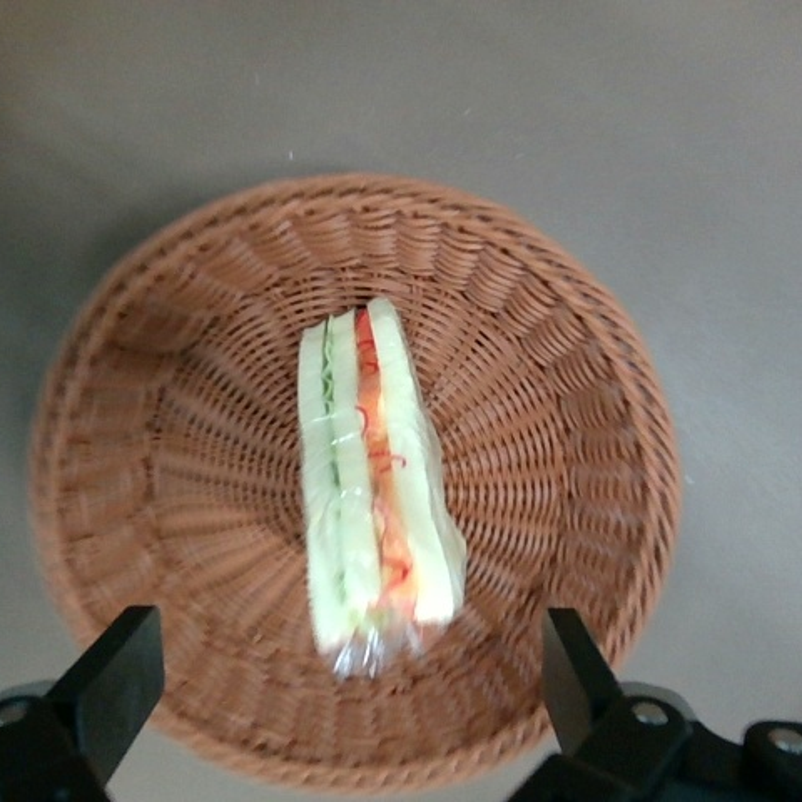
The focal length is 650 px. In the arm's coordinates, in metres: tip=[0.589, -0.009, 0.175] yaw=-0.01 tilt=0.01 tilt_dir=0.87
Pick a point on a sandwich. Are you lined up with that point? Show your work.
Sandwich: at (368, 485)
Where the gripper would land: (368, 525)
Offset right in the picture ≈ 0.000 m
Offset up in the picture ≈ 0.012 m
Picture right, in the arm's axes = (cos(yaw), sin(yaw)) = (cos(-0.01), sin(-0.01)) = (1.000, -0.010)
Picture up, in the arm's axes = (-sin(yaw), cos(yaw)) = (0.010, 1.000)
Move = offset right × picture right + offset up × picture up = 0.000 × (1.000, -0.010) + 0.012 × (0.010, 1.000) = (0.000, 0.012) m
Target = tip + move = (0.589, -0.009) + (0.000, 0.012) = (0.589, 0.003) m
Length of the move = √(0.000² + 0.012²) = 0.012 m
Lined up (within 0.02 m)? 0.012 < 0.02, so yes
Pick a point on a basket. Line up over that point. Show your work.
Basket: at (101, 435)
Where the gripper would land: (368, 525)
Offset right in the picture ≈ -0.129 m
Offset up in the picture ≈ 0.020 m
Picture right, in the arm's axes = (cos(yaw), sin(yaw)) = (cos(-0.01), sin(-0.01)) = (1.000, -0.010)
Picture up, in the arm's axes = (-sin(yaw), cos(yaw)) = (0.010, 1.000)
Move = offset right × picture right + offset up × picture up = -0.129 × (1.000, -0.010) + 0.020 × (0.010, 1.000) = (-0.129, 0.021) m
Target = tip + move = (0.589, -0.009) + (-0.129, 0.021) = (0.460, 0.012) m
Length of the move = √((-0.129)² + 0.021²) = 0.131 m
Already lined up (within 0.02 m)? 0.131 ≥ 0.02, so no
